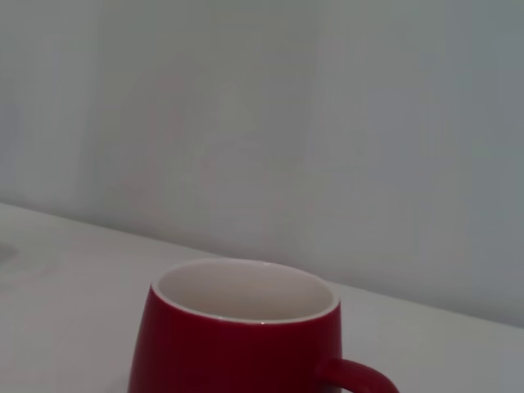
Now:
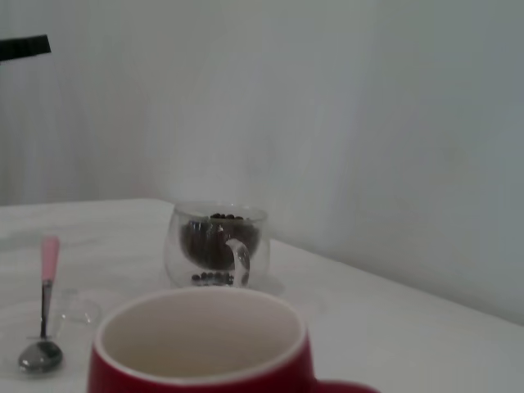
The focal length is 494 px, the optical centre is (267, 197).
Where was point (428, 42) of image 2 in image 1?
[152, 11]
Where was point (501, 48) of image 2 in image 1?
[212, 20]
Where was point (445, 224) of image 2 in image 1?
[182, 184]
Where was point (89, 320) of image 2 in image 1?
out of view
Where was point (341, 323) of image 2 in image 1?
[72, 286]
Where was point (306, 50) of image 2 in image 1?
[36, 12]
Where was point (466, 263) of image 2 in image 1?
[202, 217]
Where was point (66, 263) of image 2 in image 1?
out of view
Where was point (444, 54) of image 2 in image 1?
[166, 23]
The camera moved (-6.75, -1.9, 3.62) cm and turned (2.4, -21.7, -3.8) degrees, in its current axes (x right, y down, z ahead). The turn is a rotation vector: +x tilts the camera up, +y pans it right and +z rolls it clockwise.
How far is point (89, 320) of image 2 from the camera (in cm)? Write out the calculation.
In image 1: out of view, so can't triangulate
Estimated depth: about 41.3 cm
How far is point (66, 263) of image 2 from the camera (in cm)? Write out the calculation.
In image 1: out of view, so can't triangulate
Estimated depth: about 54.6 cm
